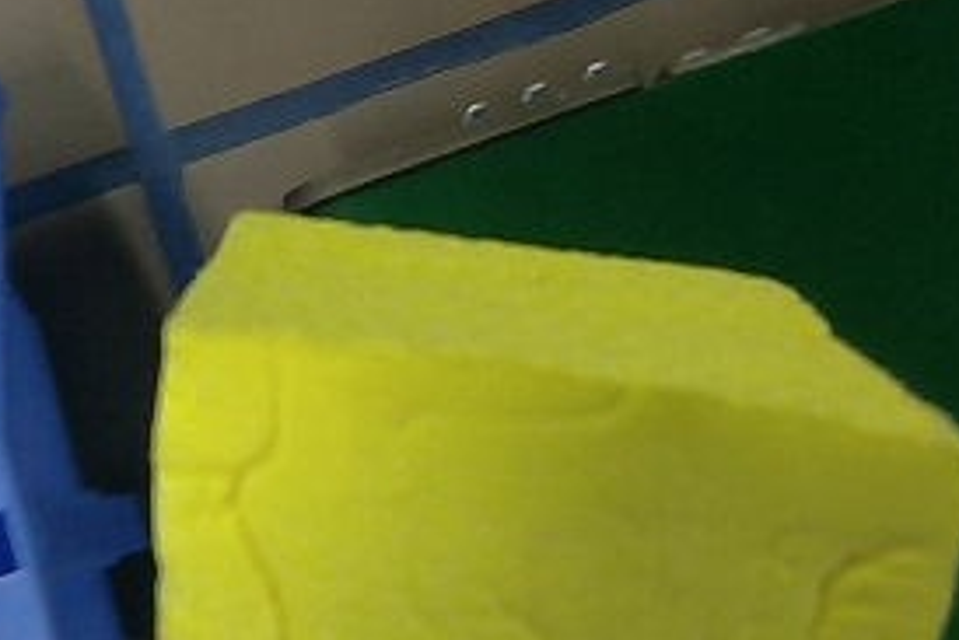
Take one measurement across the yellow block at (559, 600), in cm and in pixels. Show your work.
Physical size ~ 5.6 cm
Edges: (156, 595), (951, 606)
Size in the image = sqrt((951 - 156)**2 + (606 - 595)**2) = 795 px
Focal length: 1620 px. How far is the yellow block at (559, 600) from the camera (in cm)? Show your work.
Distance = focal length * physical size / size in the image = 1620 * 5.6 / 795 = 11.4 cm
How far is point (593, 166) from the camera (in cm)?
34.8
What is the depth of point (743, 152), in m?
0.348
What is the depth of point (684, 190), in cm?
34.6
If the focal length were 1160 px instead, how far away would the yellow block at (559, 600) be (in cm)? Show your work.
Distance = focal length * physical size / size in the image = 1160 * 5.6 / 795 = 8.2 cm
